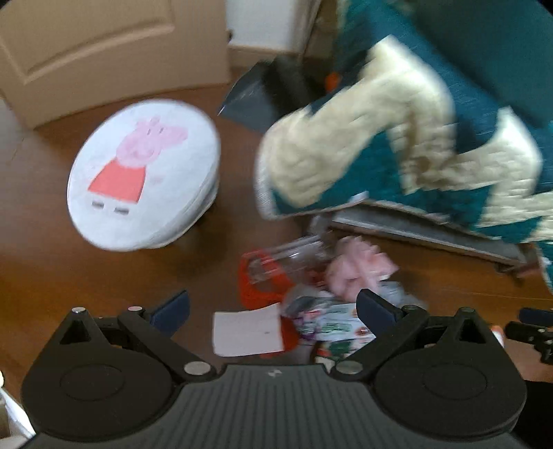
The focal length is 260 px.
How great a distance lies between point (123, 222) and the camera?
32.2 centimetres

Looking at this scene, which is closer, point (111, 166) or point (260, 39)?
point (111, 166)

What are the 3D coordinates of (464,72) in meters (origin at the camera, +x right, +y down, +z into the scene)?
(0.181, -0.154, 0.163)

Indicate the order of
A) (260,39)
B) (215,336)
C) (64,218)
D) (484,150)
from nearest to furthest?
(484,150), (215,336), (64,218), (260,39)

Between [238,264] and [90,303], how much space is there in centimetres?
34.5

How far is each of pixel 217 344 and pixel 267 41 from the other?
0.76 meters

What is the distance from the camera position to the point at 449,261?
0.53 m

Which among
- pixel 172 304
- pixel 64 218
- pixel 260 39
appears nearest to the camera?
pixel 172 304

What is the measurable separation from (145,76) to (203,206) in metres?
0.51

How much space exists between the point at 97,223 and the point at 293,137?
1.006ft

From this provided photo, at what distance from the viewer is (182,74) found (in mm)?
592

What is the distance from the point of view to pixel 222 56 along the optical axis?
55.6 centimetres

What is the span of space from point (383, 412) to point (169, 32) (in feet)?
2.37

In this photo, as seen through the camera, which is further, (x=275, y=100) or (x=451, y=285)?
(x=275, y=100)

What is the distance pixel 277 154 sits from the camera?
20.8 cm

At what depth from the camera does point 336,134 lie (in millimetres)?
189

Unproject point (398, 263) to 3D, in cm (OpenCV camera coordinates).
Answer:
(26.6, 6.7, 51.6)

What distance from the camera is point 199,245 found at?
1.631 ft

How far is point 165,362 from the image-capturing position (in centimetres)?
6.3

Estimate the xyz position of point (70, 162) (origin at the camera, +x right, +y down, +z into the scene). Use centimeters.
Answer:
(-57.4, -19.3, 53.9)

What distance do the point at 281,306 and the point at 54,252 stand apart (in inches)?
21.85

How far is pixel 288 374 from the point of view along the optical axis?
0.06 m
